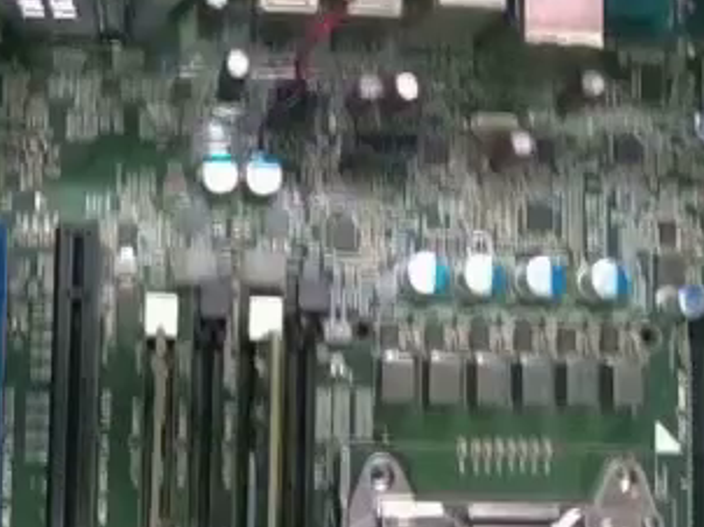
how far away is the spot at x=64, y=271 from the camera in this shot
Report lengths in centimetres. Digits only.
19.2
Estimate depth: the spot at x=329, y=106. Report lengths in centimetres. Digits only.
21.0
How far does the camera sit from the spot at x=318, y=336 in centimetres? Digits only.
20.2
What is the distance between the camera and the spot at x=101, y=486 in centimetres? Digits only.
19.3
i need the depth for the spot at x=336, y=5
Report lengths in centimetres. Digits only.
20.0
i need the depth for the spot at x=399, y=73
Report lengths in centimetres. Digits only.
21.1
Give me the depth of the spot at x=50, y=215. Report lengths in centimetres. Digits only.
19.6
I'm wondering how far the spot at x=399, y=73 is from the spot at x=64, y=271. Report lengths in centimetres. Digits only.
8.7
